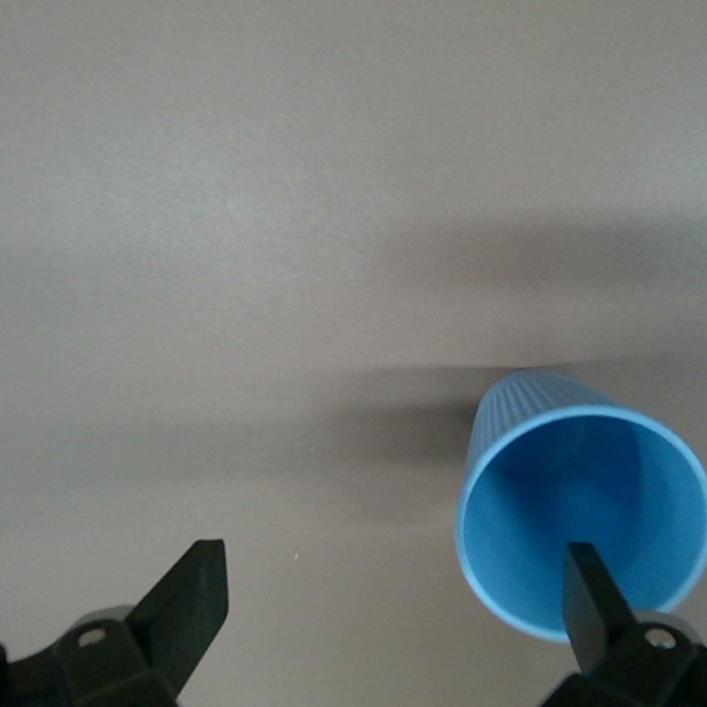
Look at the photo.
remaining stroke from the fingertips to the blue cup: 5 inches
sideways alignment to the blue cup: 3 inches right
